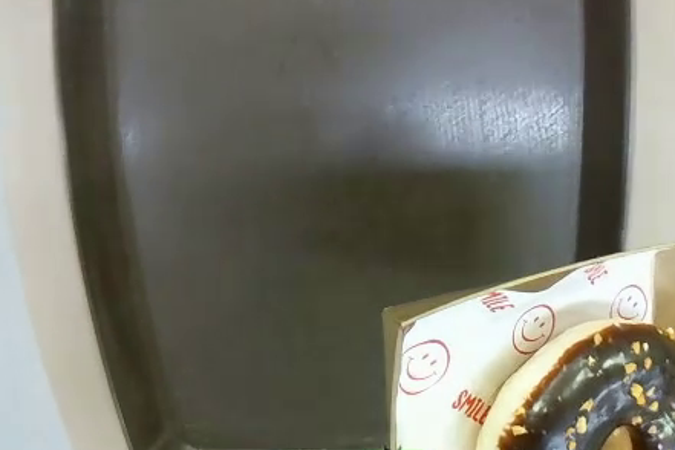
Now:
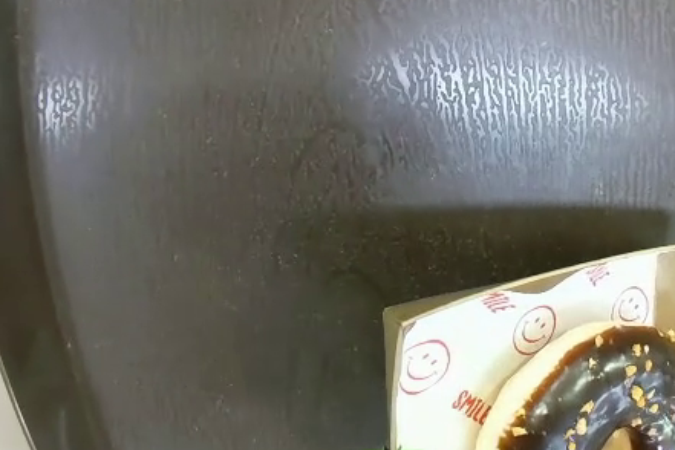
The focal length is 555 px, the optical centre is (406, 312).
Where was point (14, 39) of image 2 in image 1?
[106, 73]
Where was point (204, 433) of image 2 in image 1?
[234, 359]
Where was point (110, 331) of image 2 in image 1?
[170, 279]
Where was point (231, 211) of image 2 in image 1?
[257, 191]
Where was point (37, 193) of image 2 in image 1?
[121, 180]
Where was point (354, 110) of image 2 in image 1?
[337, 122]
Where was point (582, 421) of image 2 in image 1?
moved
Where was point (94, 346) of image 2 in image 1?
[156, 291]
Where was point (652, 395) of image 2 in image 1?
moved
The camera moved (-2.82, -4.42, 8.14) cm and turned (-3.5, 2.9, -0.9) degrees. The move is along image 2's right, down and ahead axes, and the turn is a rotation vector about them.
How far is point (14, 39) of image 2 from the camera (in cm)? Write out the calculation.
In image 1: (106, 73)
Lens distortion: too large to triangulate
Estimated depth ≈ 14.0 cm
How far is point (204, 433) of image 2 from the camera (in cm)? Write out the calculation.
In image 1: (234, 359)
Lens distortion: too large to triangulate
Estimated depth ≈ 21.9 cm
